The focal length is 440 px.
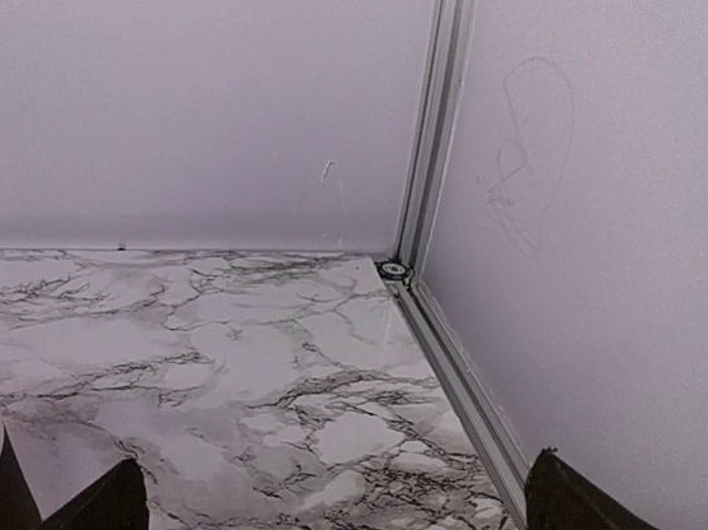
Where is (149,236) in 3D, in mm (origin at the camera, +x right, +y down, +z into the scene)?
(-236, -34, 471)

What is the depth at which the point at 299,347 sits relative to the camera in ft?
1.113

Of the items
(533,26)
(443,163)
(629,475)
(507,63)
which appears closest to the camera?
(629,475)

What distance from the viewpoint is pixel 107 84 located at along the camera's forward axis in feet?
1.256

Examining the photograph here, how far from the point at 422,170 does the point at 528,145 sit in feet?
0.561

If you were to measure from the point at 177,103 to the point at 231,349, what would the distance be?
26.6cm

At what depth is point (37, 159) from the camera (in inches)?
15.56

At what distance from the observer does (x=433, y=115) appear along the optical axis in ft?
1.509

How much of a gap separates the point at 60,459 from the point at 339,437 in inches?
6.87

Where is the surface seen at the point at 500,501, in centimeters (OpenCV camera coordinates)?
(8.9, 14.1, 22.8)

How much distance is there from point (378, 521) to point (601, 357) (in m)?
0.172

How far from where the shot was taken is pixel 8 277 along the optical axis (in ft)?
1.144

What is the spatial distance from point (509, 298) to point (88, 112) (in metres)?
0.457

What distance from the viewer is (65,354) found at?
0.279 m

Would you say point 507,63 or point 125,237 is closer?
point 507,63

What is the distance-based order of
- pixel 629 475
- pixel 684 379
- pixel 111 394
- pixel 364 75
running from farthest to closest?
pixel 364 75, pixel 111 394, pixel 629 475, pixel 684 379

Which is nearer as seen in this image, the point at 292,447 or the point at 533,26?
the point at 292,447

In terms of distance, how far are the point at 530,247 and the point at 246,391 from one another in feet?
0.792

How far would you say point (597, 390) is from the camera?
0.824 feet

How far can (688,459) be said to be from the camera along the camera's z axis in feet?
0.571

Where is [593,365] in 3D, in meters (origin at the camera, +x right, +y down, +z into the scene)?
(0.159, 0.066, 0.258)

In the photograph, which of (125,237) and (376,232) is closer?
(125,237)

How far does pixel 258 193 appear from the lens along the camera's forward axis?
0.481 m
